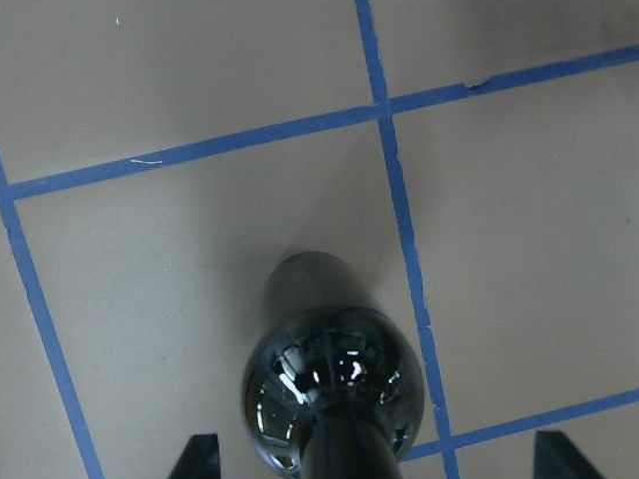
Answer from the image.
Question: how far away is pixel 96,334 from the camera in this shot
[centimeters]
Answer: approx. 35.1 cm

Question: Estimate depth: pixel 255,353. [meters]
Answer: approx. 0.213 m

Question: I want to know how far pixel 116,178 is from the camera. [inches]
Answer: approx. 13.3 in

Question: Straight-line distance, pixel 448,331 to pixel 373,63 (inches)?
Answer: approx. 7.2 in

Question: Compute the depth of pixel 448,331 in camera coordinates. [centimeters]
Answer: approx. 36.6 cm

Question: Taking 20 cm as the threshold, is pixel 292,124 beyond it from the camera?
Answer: yes

